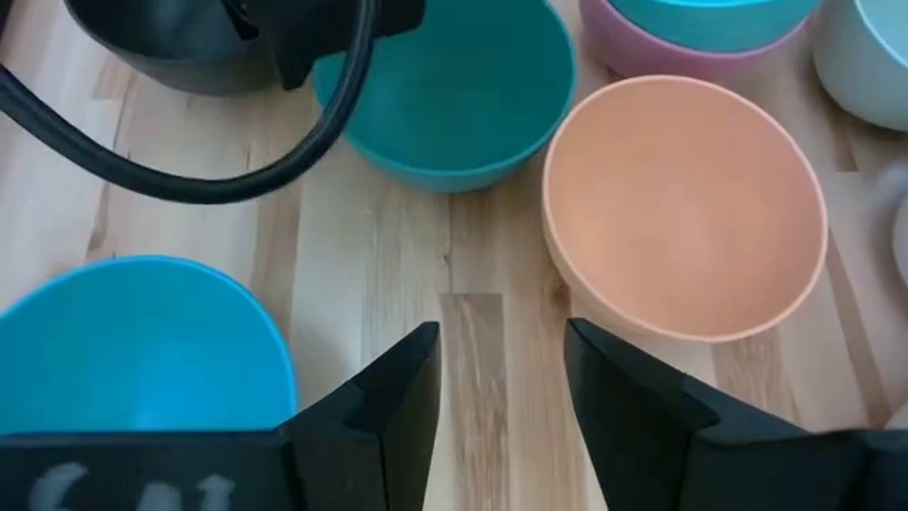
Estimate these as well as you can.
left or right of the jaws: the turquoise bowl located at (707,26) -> right
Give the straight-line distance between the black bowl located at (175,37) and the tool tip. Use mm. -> about 335 mm
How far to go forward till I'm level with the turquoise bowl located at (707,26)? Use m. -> about 0.189 m
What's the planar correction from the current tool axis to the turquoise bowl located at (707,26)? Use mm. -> right 129 mm; up 92 mm
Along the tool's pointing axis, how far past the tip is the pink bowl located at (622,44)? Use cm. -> about 22.3 cm
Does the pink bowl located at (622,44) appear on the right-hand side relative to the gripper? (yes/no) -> yes
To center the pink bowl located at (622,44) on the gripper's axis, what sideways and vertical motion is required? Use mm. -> right 93 mm; up 85 mm
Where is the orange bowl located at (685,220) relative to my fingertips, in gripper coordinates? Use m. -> right 0.143 m; down 0.025 m; forward 0.205 m
